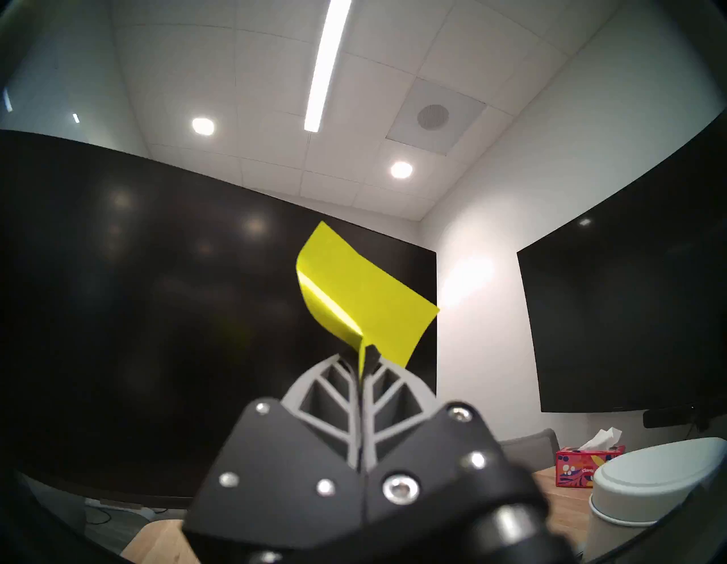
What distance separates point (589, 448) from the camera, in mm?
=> approximately 754 mm
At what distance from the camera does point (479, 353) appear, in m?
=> approximately 2.095 m
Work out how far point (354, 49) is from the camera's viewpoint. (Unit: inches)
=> approximately 62.3 in
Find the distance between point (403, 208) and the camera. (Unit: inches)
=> approximately 126.9 in
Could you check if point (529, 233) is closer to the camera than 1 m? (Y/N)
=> N
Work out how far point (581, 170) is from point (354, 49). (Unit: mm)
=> approximately 1567 mm
